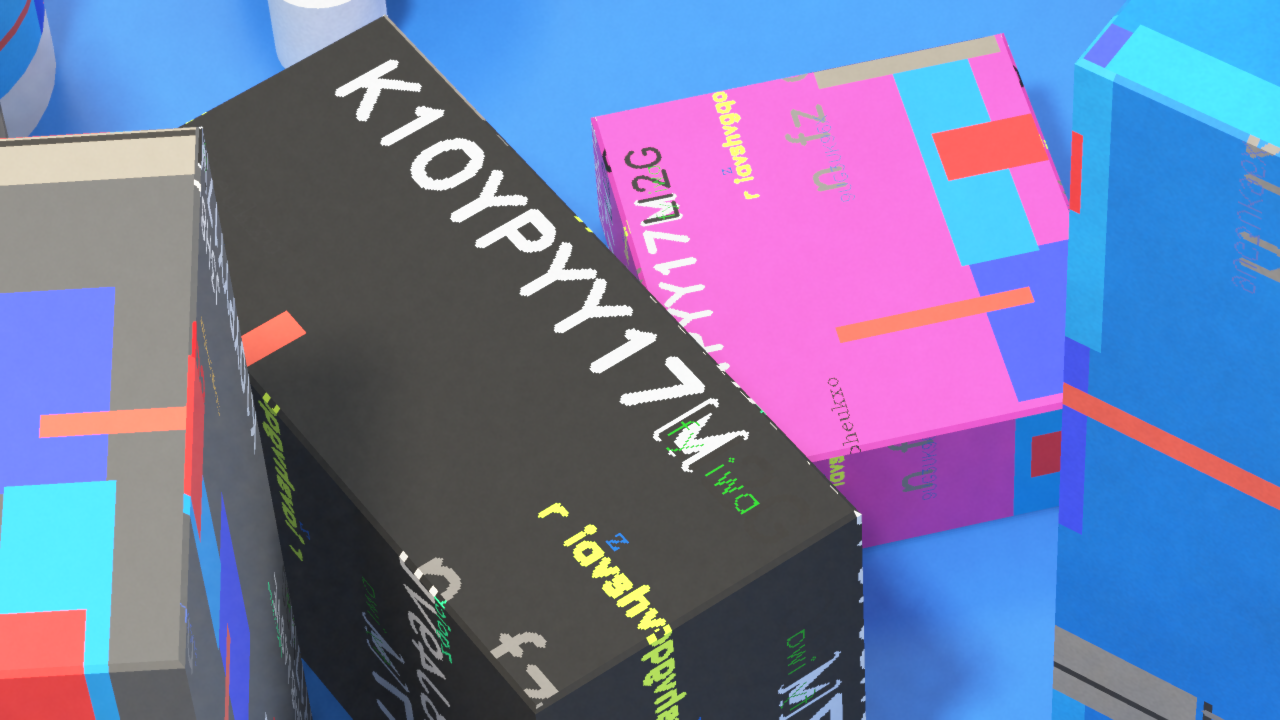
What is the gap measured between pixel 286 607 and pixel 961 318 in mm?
135

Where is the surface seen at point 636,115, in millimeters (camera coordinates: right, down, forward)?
(-1, -44, 826)

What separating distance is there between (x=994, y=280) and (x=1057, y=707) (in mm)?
102

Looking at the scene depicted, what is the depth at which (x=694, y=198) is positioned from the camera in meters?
0.81

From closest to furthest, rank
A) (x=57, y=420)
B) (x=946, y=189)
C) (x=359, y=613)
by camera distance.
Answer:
(x=57, y=420) < (x=359, y=613) < (x=946, y=189)

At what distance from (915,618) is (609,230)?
0.10 metres

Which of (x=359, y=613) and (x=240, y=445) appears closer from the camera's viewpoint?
(x=240, y=445)

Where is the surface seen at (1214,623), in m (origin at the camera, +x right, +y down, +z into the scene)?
(0.084, 0.039, 0.679)

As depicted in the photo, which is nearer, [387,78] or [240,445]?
[240,445]

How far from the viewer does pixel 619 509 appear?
0.71 metres

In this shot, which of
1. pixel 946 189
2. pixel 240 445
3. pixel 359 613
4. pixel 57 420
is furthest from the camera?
pixel 946 189

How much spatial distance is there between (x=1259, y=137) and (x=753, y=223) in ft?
0.73

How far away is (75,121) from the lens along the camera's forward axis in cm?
87.1

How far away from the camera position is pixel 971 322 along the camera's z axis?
31.19 inches

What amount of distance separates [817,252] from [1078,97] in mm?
196

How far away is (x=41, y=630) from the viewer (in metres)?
0.59

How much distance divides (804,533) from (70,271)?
13.2 cm

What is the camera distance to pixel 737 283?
80.0cm

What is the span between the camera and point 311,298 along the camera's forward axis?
2.429 feet

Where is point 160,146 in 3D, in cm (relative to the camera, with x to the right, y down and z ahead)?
(-6.7, -3.0, 64.6)

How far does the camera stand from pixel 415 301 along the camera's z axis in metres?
0.74

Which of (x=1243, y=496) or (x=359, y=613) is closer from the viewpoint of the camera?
(x=1243, y=496)

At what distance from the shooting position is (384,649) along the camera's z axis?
74.2 centimetres
